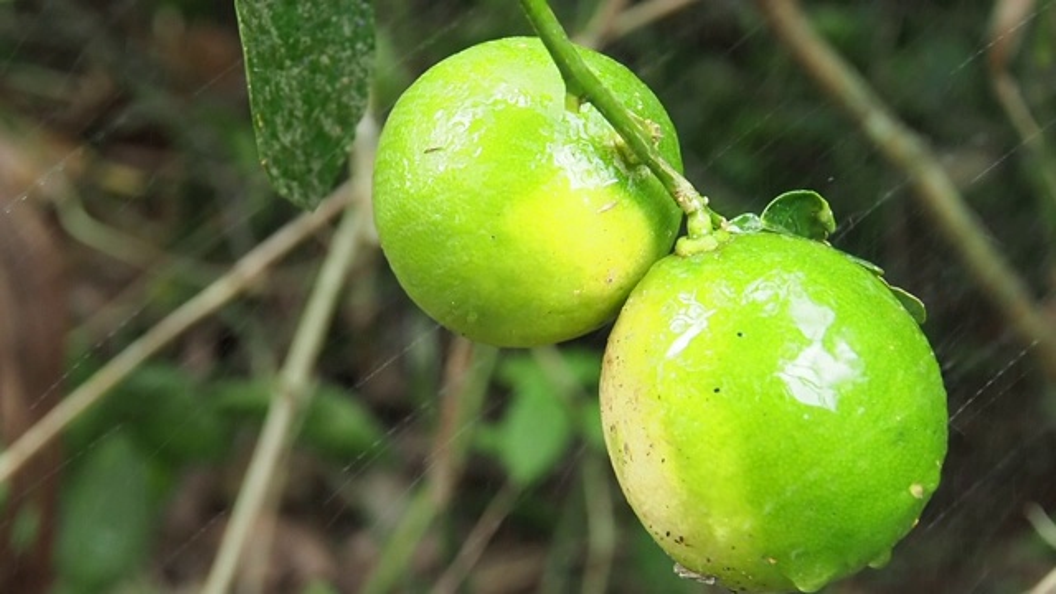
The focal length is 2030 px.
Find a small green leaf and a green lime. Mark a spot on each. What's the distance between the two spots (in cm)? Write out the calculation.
Small green leaf: pixel (532, 423), depth ≈ 51.4 cm
Green lime: pixel (520, 197), depth ≈ 29.9 cm
Offset in the image plane ≈ 4.7 cm
Depth offset = 51.4 − 29.9 = 21.5 cm
Distance = √(offset in the image plane² + depth offset²) = √(4.7² + 21.5²) = 22.0 cm
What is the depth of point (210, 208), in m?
0.645
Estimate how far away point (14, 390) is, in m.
0.449
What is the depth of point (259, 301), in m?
0.640
